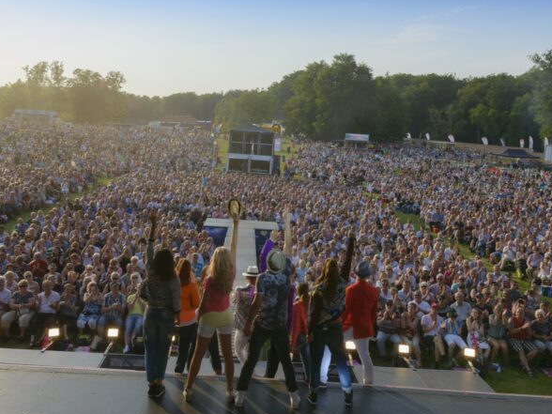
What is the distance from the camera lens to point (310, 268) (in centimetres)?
1089

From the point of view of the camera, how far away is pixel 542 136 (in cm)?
6712

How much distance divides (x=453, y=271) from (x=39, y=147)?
3272cm

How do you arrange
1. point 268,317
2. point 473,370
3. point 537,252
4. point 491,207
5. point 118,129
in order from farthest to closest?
point 118,129 → point 491,207 → point 537,252 → point 473,370 → point 268,317

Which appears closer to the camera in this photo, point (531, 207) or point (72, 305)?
point (72, 305)

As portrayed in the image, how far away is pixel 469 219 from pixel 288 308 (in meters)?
17.4

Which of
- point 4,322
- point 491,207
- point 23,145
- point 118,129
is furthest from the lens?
point 118,129

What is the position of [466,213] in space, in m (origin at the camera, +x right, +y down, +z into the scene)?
(7.51, 0.26, 21.85)

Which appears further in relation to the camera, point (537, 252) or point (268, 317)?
point (537, 252)

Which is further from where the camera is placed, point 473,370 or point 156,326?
point 473,370

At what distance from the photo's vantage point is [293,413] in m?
4.77

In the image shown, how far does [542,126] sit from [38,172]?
6378 cm

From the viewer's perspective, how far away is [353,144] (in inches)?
2640

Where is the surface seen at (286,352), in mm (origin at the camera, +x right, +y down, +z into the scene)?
(92, 1276, 4724)

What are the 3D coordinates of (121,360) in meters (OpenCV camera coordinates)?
(-1.82, 1.81, 6.22)

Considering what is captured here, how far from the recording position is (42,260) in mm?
9821

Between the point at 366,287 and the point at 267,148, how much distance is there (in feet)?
109

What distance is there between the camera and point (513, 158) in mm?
57013

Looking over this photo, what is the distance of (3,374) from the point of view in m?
5.09

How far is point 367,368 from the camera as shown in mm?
5408

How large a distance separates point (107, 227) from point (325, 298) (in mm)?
9527

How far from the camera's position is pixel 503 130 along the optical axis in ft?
262

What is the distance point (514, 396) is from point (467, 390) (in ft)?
2.67
